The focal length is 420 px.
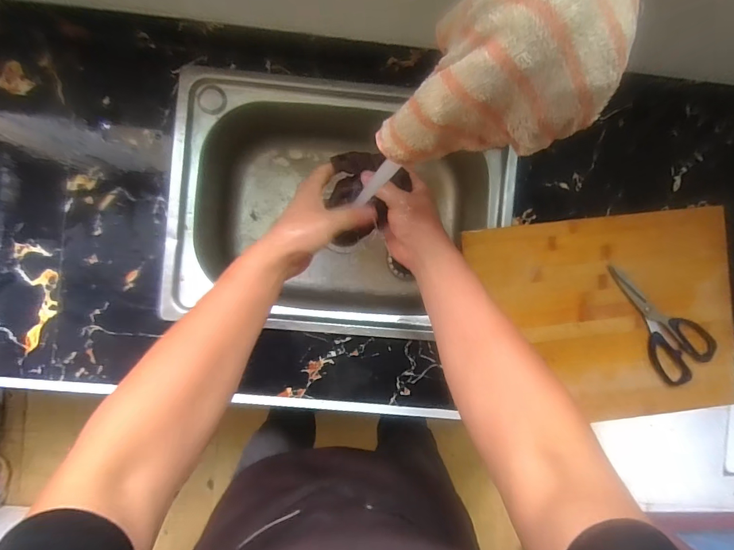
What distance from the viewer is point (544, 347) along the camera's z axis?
576 millimetres

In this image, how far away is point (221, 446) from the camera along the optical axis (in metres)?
1.351

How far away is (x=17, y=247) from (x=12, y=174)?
0.092 meters

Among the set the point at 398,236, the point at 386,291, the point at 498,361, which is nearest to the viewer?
the point at 498,361

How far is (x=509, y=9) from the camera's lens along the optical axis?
0.783ft

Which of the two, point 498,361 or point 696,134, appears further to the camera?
point 696,134

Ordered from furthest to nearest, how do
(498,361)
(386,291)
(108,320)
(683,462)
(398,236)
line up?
1. (683,462)
2. (386,291)
3. (108,320)
4. (398,236)
5. (498,361)

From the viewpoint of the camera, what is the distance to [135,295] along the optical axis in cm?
55.6

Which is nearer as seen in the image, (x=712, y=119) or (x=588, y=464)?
(x=588, y=464)

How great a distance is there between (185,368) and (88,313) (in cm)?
30.9

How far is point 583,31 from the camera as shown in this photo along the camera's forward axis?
0.765 feet

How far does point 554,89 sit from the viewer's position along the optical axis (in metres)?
0.253

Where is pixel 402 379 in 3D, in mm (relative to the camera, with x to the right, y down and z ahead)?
(51, 147, 587)

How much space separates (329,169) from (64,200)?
0.346 meters

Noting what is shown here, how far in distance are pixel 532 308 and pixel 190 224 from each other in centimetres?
47.7

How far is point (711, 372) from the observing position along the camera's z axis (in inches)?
22.93

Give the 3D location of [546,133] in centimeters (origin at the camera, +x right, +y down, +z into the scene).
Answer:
(12.2, -9.6, 28.2)

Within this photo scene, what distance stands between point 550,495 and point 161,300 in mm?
495

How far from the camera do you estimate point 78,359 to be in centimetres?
54.8

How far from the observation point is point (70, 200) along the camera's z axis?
0.530 metres

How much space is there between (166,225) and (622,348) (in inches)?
25.26

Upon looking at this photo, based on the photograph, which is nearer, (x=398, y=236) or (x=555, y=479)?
(x=555, y=479)

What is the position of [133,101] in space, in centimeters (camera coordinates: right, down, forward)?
(-29.7, -22.0, 53.0)
